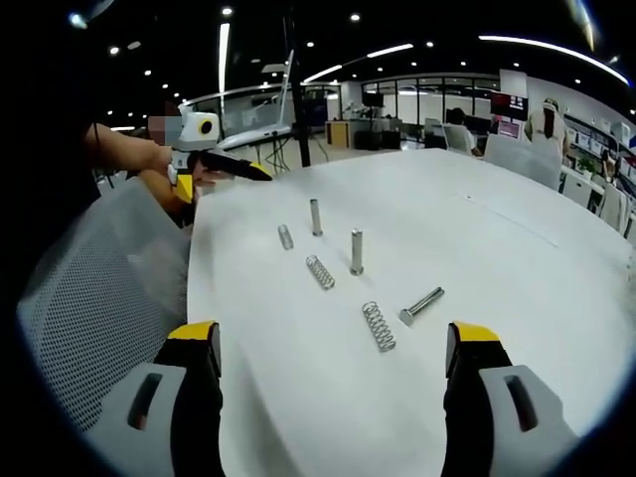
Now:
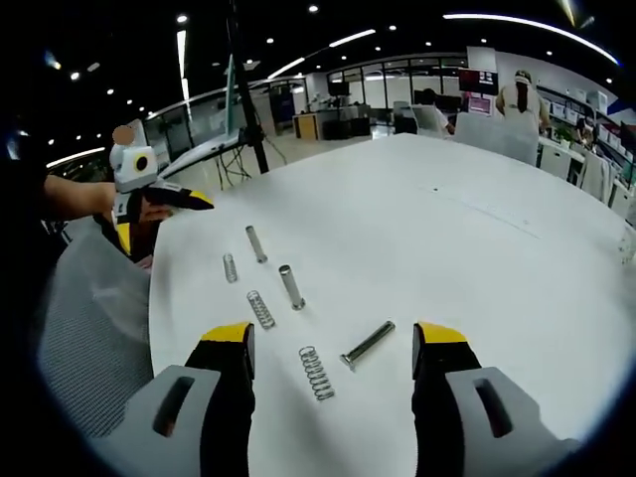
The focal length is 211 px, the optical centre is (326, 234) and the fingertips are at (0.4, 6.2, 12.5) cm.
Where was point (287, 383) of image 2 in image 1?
[349, 335]
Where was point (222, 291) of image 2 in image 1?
[276, 257]
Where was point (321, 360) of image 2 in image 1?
[382, 314]
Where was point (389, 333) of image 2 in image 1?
[440, 297]
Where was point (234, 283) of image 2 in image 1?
[289, 250]
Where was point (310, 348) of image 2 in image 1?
[373, 303]
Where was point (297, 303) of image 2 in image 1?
[357, 269]
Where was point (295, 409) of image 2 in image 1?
[357, 360]
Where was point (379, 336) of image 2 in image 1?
[433, 297]
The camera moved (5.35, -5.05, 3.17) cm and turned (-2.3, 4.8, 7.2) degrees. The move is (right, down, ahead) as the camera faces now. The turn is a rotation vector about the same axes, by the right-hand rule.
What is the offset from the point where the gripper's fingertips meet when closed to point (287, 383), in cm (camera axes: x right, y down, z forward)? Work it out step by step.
In image 1: (349, 335)
Lens distortion: too large to triangulate
Depth ≈ 15.6 cm
Right of the camera ≈ -3.5 cm
Down from the camera ≈ 13.6 cm
Offset = (right, down, depth) - fingertips = (-3.5, 13.6, 15.6) - (0.4, 6.2, 12.5) = (-3.9, 7.4, 3.1) cm
Is that point where the fingertips would close? no
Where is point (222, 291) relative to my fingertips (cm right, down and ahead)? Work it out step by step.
In image 1: (276, 257)
Lens distortion: too large to triangulate
Depth ≈ 26.3 cm
Right of the camera ≈ -14.6 cm
Down from the camera ≈ 8.0 cm
Offset = (right, down, depth) - fingertips = (-14.6, 8.0, 26.3) - (0.4, 6.2, 12.5) = (-15.0, 1.8, 13.8) cm
Is that point where the fingertips would close? no
